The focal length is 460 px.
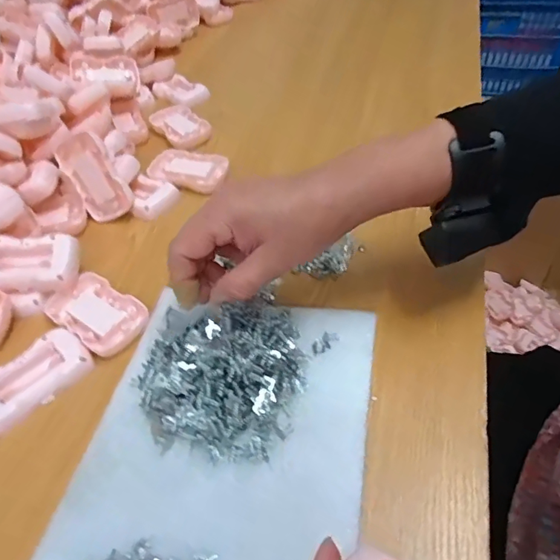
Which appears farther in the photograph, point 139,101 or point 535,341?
point 535,341

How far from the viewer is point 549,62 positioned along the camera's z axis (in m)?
2.03

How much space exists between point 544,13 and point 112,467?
231.1 cm

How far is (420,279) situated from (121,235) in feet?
1.01

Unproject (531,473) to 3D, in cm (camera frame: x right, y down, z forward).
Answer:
(21.0, 16.1, 38.1)

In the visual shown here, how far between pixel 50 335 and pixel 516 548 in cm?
41.2

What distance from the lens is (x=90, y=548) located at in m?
0.27

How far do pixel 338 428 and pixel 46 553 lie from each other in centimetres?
19.5

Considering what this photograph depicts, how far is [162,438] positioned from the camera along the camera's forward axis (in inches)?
12.33

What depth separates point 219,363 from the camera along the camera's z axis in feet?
1.07

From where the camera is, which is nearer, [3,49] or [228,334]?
[228,334]

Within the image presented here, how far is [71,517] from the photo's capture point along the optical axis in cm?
28.8

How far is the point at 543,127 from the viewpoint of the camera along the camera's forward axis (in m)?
0.34

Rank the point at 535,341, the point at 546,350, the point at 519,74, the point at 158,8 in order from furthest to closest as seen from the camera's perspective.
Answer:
the point at 519,74 → the point at 535,341 → the point at 158,8 → the point at 546,350

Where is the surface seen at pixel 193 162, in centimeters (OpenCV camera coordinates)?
(-10.2, -13.8, 53.8)

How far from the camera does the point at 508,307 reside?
3.866 feet

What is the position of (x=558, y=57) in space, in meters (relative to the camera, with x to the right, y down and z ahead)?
(1.227, -0.982, 2.014)

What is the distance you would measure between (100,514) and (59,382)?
10.8 cm

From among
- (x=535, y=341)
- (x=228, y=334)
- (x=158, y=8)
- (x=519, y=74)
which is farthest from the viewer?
(x=519, y=74)

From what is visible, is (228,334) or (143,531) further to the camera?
(228,334)

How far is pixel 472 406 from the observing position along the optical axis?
1.090ft

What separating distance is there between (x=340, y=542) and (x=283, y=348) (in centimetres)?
13.6

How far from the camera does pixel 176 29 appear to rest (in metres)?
0.80
